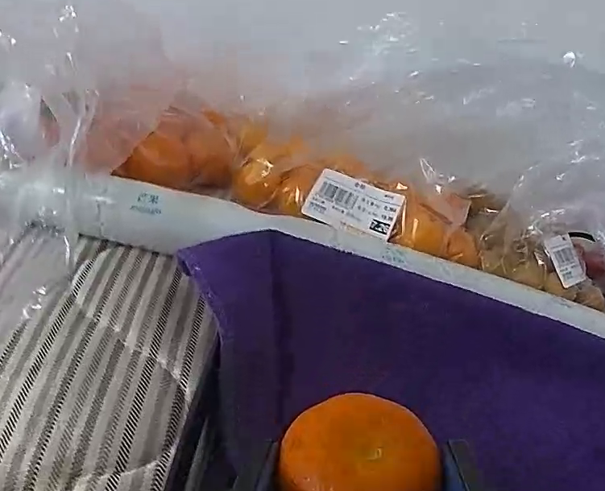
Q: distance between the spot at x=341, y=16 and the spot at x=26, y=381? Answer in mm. 302 millimetres.
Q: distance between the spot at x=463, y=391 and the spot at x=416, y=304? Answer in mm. 49 millimetres.
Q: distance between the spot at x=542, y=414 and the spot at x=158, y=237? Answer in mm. 219 millimetres.
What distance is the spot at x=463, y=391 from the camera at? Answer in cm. 22.4 centimetres.
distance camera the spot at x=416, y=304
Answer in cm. 23.6 centimetres.
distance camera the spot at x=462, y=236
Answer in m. 0.317 metres.
